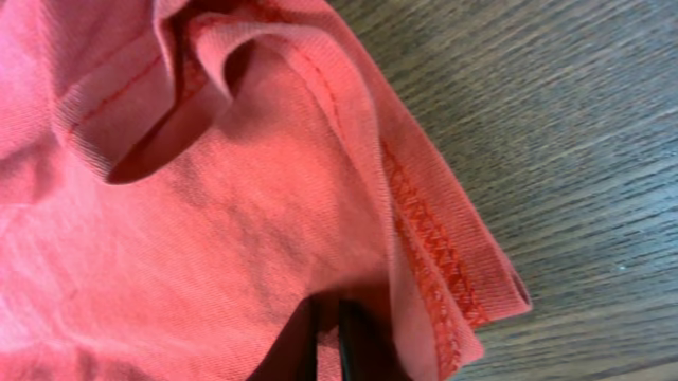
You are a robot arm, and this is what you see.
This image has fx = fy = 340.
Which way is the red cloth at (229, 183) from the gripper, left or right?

left

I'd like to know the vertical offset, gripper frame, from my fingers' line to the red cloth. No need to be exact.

3 centimeters up

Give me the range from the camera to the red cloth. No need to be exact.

~10 centimeters

